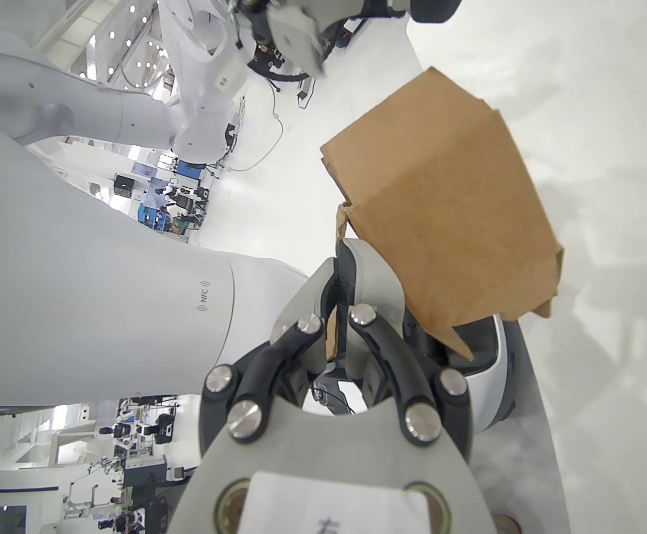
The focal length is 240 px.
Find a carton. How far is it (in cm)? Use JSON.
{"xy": [445, 201], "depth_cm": 11.5}
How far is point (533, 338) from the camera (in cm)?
23.1
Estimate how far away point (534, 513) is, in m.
0.55
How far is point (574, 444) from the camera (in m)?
0.19
